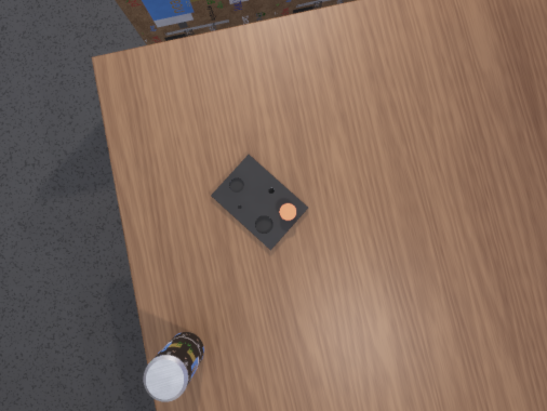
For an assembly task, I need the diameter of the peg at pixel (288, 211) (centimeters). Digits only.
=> 2.4
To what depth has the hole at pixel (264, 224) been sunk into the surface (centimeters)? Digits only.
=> 0.7
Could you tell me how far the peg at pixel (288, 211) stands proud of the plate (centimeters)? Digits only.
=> 1.7
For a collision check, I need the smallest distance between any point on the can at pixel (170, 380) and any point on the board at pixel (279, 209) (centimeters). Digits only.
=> 16.2
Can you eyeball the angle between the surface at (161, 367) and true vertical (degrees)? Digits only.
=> 89
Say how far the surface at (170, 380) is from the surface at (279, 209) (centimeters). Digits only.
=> 27.1
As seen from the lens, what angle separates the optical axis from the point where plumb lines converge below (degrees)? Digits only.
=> 3
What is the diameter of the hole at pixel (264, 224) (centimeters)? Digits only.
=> 2.7
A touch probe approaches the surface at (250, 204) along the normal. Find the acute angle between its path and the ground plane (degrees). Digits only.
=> 90
